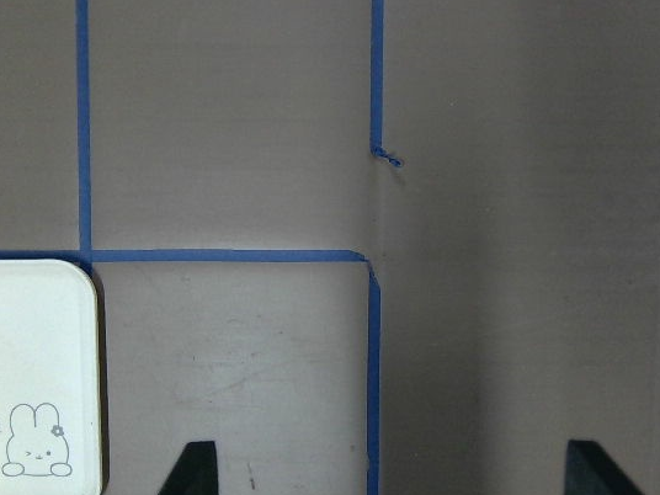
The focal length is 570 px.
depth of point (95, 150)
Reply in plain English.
479 mm from the camera.
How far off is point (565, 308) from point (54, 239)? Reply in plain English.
Around 430 mm.
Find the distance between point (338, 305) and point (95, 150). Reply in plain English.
About 238 mm apart.
